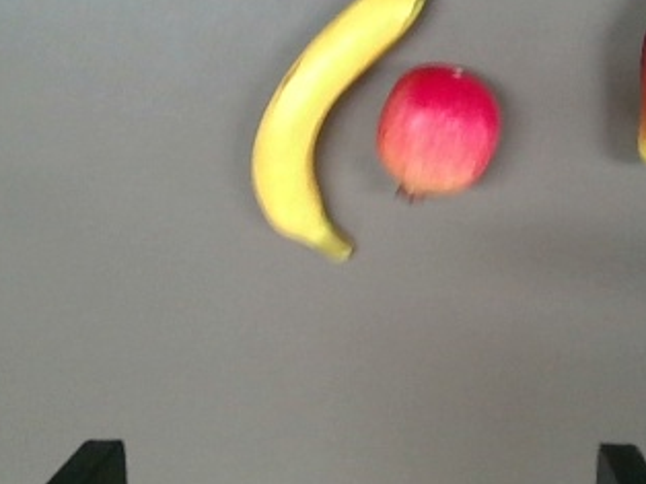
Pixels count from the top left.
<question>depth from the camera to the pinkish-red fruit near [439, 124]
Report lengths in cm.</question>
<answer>47 cm</answer>
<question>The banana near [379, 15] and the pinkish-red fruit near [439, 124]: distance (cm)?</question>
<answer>8 cm</answer>
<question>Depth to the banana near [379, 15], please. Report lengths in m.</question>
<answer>0.49 m</answer>
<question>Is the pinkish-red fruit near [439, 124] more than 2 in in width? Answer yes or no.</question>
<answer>yes</answer>
